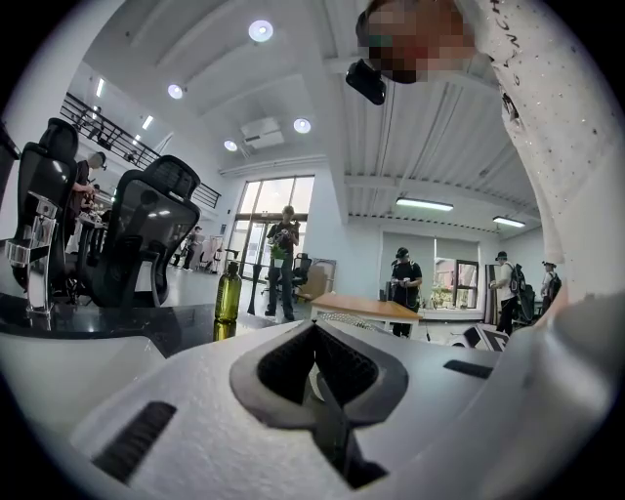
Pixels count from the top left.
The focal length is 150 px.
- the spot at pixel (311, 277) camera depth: 390.3cm
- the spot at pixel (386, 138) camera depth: 164.2cm
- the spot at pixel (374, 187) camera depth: 247.3cm
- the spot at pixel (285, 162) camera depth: 457.8cm
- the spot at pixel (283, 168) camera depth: 492.4cm
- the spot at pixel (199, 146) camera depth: 374.5cm
